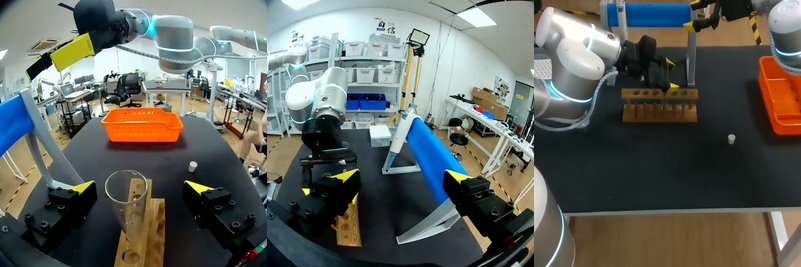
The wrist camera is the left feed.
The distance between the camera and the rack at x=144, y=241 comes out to 0.4 feet.
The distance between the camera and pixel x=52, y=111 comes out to 13.1 feet.
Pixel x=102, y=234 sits 0.6 feet from the camera.
